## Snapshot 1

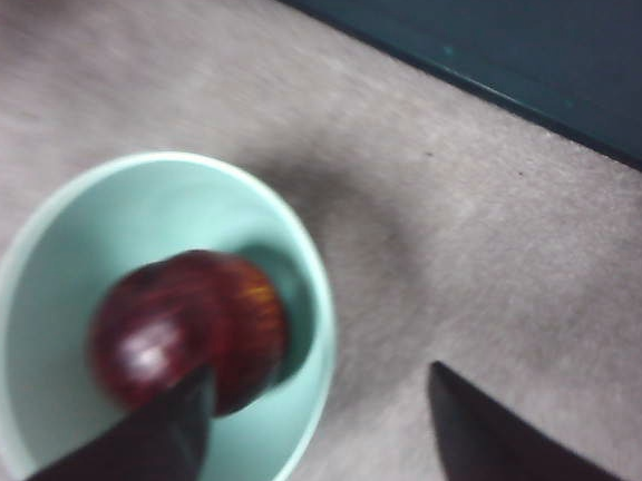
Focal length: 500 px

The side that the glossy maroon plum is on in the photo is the left.
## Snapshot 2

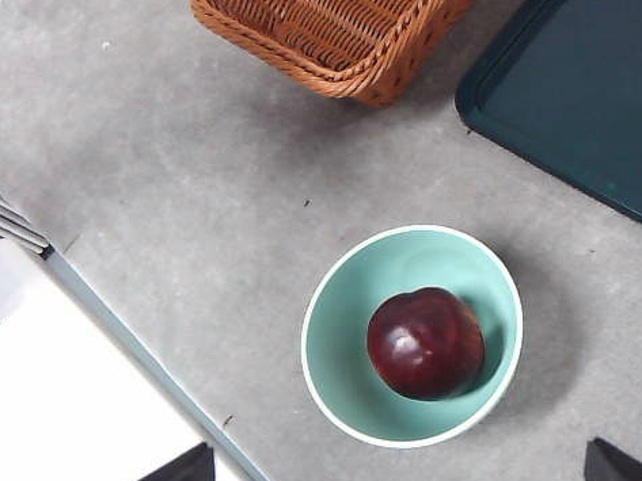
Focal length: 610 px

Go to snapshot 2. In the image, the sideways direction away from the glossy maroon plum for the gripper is left.
